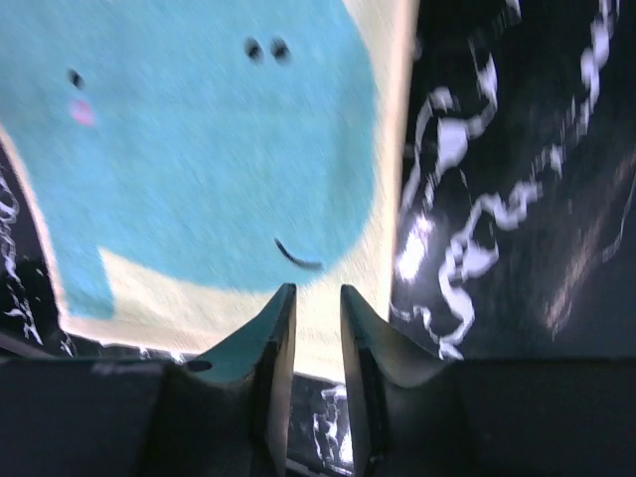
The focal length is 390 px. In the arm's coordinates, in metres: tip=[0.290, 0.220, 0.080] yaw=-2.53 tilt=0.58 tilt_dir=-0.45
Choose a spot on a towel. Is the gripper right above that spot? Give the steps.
Towel: pixel (204, 151)
Spot straight below the gripper: (356, 235)
Offset right in the image ≈ -0.084 m
Offset up in the image ≈ 0.042 m
Image right, in the arm's axes = (cos(yaw), sin(yaw)) = (cos(-2.53), sin(-2.53)) = (-0.819, -0.574)
Image up, in the arm's axes = (-sin(yaw), cos(yaw)) = (0.574, -0.819)
Move = offset right · image right + offset up · image up = -0.084 · (-0.819, -0.574) + 0.042 · (0.574, -0.819) = (0.093, 0.014) m
Goal = tip + move = (0.290, 0.220) + (0.093, 0.014) = (0.383, 0.234) m
Distance to move = √(0.093² + 0.014²) = 0.094 m
Lined up (within 0.02 m)? 0.094 ≥ 0.02, so no
